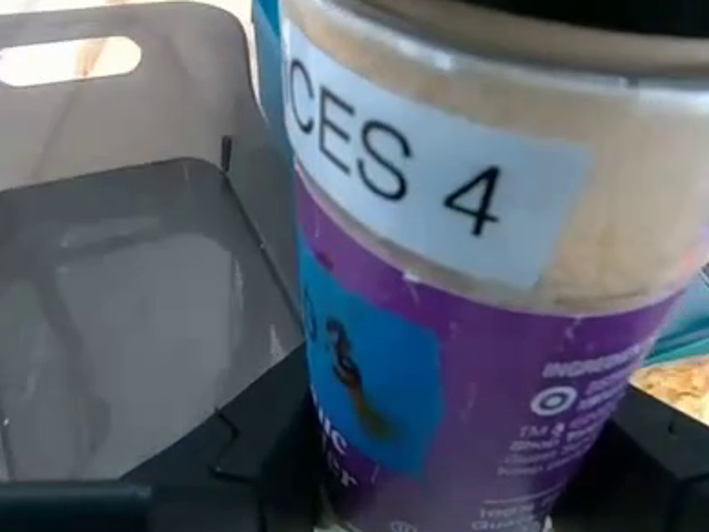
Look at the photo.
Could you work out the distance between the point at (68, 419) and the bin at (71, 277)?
0.064m.
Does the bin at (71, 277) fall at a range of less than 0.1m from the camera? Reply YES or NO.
NO.
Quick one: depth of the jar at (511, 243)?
0.046m.
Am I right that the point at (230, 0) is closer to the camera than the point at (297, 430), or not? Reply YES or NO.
NO.
